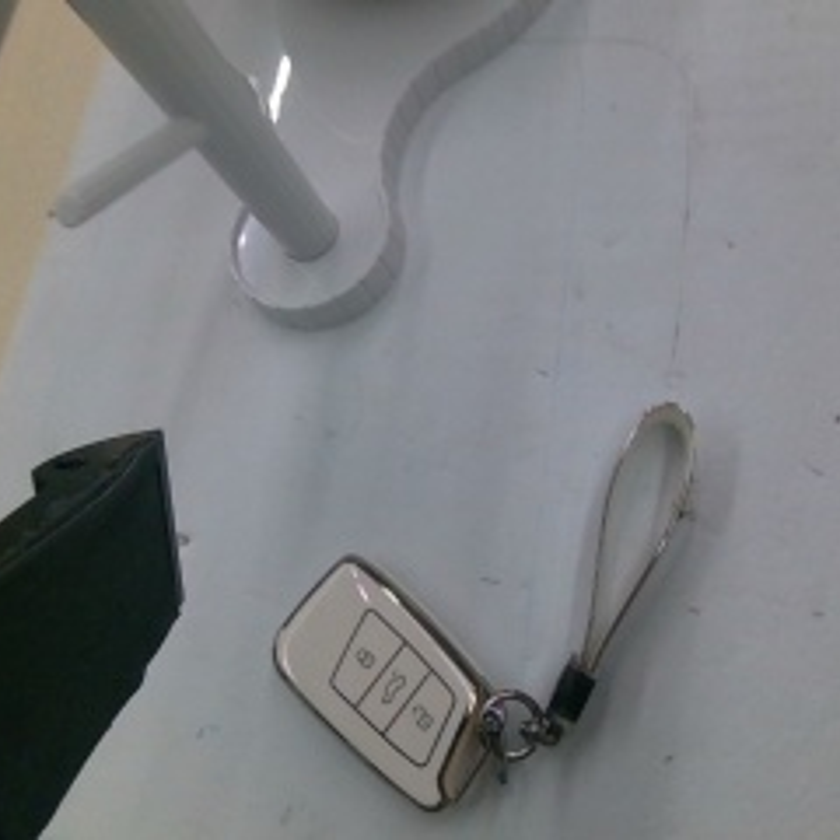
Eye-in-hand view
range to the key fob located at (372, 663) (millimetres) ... 205
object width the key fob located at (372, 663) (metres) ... 0.037
